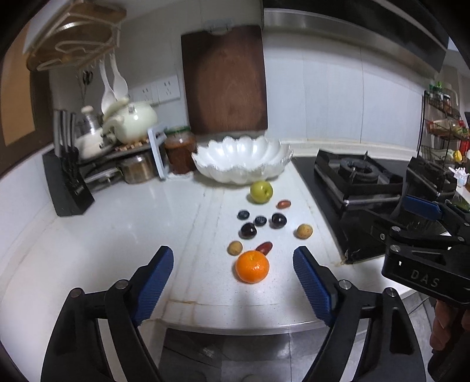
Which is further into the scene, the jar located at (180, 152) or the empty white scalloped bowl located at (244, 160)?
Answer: The empty white scalloped bowl sits farther back.
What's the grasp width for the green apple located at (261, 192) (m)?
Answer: Roughly 0.049m.
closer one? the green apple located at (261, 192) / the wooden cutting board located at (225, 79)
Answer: The green apple is the nearer one.
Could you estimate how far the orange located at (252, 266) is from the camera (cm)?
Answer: I'd say 21.6cm.
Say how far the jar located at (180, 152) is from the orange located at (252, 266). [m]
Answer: The distance is about 0.404m.
